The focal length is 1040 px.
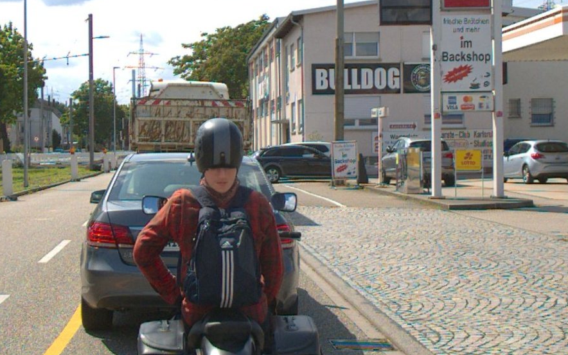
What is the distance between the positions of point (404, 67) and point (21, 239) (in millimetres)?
35224

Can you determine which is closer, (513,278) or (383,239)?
(513,278)

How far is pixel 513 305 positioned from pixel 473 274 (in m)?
2.33

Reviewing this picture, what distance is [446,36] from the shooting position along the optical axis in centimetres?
2598

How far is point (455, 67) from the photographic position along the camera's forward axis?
2606cm

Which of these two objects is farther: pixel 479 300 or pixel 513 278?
pixel 513 278

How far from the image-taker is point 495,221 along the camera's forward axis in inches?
770

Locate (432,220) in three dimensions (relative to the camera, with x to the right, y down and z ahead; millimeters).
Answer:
(2794, 775, 19962)

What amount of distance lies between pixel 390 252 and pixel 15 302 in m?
6.19

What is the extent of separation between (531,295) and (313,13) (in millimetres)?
40231

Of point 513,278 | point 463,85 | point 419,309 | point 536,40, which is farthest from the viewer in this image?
point 536,40

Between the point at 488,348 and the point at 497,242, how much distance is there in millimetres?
8042

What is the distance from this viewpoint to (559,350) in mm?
7831

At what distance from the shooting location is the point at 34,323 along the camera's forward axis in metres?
9.06

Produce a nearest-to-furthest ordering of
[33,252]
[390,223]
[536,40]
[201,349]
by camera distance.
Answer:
[201,349], [33,252], [390,223], [536,40]

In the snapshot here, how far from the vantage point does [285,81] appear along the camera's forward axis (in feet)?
195

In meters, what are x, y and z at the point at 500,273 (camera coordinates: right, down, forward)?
(2.46, 1.04, 12.06)

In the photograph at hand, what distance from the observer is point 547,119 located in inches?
2411

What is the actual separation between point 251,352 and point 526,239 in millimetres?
12149

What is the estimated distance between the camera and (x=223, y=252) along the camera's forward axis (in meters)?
4.52

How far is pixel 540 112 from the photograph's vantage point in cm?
6125

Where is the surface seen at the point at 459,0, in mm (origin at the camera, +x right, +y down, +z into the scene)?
(4336, -4171, 25906)

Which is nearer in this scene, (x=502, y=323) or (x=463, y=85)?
(x=502, y=323)
